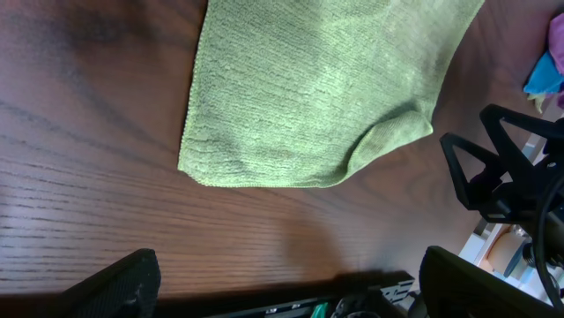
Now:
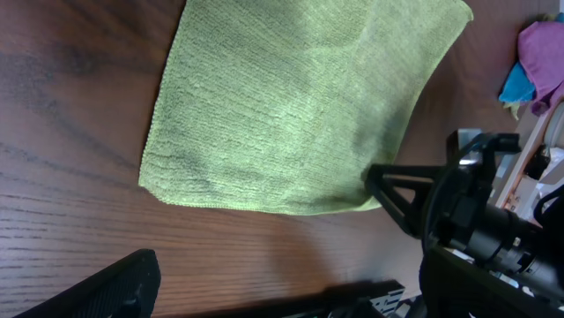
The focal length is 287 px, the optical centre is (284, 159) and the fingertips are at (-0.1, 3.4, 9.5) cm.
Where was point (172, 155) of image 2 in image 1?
[208, 139]
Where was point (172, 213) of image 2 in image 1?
[191, 191]
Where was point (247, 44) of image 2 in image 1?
[274, 20]
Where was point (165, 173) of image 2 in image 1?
[203, 157]
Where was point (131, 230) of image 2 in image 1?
[150, 206]
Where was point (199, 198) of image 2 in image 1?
[235, 178]
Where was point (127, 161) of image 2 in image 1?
[150, 136]
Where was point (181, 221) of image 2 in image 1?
[201, 200]
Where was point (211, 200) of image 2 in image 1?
[245, 179]
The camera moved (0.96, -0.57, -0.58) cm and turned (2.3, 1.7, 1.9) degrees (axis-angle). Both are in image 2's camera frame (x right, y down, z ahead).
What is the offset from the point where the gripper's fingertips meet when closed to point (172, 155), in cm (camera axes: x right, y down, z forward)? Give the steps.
Same point in image 1: (208, 139)
Lens distortion: too large to triangulate
Estimated depth ≈ 19.5 cm
Right of the camera = (x - centre x) · depth / focal length = (172 - 284) · 19.5 / 287 = -7.6 cm
Down from the camera = (y - centre y) · depth / focal length = (155 - 159) · 19.5 / 287 = -0.3 cm
From the fingertips = (right, down, depth) - fingertips = (-7.6, -0.3, 19.5) - (-0.1, 3.4, 9.5) = (-7.5, -3.7, 10.0) cm
Would the fingertips close on that exact spot? no
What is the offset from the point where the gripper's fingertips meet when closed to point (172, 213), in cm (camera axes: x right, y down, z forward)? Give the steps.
Same point in image 1: (191, 191)
Lens distortion: small
Corrected for the turn = (191, 191) rotated by (-2.3, -1.7, -1.9) degrees = (182, 206)
Disparity in x = 182 - 172 = 10 px
Pixels from centre = 182 - 284 = -102 px
Depth = (focal length · move right - pixels from centre · move ahead) / disparity = (287 · 0.96 - (-102) · (-0.58)) / 10 = (275.52 - 59.16) / 10 = 216.36 / 10 = 21.6 cm
Right of the camera = (x - centre x) · depth / focal length = (172 - 284) · 21.6 / 287 = -8.4 cm
Down from the camera = (y - centre y) · depth / focal length = (213 - 159) · 21.6 / 287 = 4.1 cm
From the fingertips = (right, down, depth) - fingertips = (-8.4, 4.1, 21.6) - (-0.1, 3.4, 9.5) = (-8.3, 0.7, 12.1) cm
Would the fingertips close on that exact spot? no
